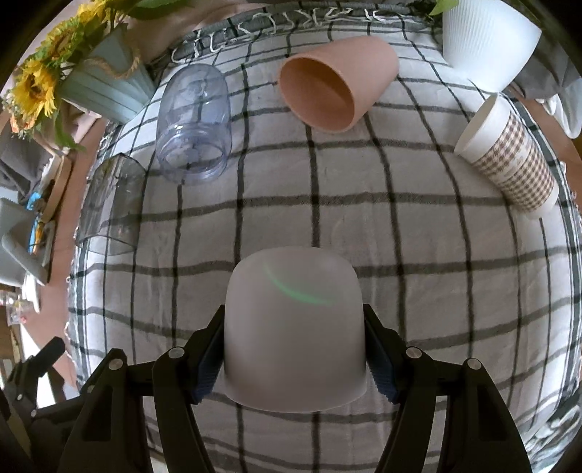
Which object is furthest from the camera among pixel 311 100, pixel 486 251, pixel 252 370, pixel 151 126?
pixel 151 126

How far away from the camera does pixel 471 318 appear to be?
11.9cm

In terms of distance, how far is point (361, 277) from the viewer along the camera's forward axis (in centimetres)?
14.3

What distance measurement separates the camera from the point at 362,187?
15.6 centimetres

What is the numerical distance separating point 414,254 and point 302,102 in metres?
0.155

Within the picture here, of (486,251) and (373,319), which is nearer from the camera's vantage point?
(373,319)

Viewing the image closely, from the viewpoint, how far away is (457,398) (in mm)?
52

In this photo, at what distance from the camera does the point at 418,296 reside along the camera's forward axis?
5.20 inches

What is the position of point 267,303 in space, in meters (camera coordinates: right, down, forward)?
(-0.010, 0.020, 0.082)

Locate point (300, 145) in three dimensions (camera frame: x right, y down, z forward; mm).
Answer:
(5, -87, 173)

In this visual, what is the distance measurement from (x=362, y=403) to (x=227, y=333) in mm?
108

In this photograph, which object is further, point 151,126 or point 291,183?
point 151,126

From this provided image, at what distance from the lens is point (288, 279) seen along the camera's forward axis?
8.5 cm

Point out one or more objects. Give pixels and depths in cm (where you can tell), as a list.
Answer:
- white ribbed pot (486,39)
- checked cloth (419,255): 13.8 cm
- frosted white cup (294,328): 7.8 cm

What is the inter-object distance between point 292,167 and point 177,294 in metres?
0.140

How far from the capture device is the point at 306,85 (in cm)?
15.7

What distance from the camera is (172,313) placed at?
16.3 cm

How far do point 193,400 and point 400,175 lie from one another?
0.185m
